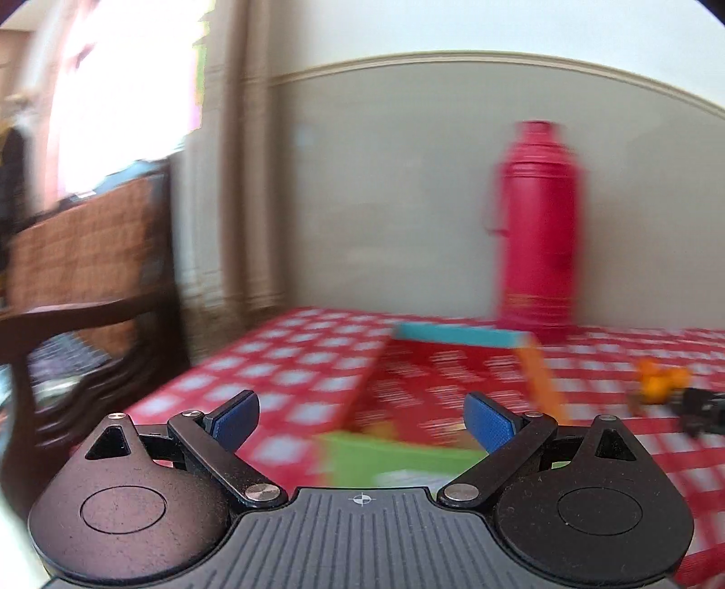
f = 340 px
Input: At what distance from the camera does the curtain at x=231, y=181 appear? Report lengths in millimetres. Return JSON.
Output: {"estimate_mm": 611}
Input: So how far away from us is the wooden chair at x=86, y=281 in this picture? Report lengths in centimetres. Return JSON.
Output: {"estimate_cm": 74.4}
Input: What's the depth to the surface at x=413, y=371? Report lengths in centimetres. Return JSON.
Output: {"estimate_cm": 40.8}
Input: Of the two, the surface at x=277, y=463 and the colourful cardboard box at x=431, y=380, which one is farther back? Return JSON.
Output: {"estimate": "colourful cardboard box at x=431, y=380"}
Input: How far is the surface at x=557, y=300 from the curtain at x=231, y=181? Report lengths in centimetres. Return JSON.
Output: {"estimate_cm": 63.3}
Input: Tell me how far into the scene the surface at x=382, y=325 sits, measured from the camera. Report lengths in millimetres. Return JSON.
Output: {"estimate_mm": 587}
